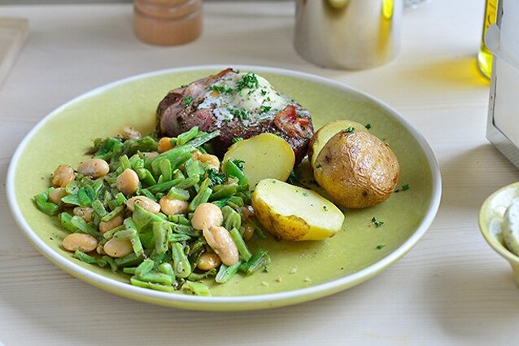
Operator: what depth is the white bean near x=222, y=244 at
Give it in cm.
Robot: 73.0 cm
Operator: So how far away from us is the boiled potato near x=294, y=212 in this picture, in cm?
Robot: 74.8 cm
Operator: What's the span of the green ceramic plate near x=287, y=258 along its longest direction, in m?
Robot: 0.269 m
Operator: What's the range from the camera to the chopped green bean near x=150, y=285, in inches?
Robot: 27.9 in
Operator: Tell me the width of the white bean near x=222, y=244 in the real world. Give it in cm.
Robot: 1.3 cm
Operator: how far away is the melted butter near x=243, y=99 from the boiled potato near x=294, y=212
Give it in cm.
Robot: 11.6 cm
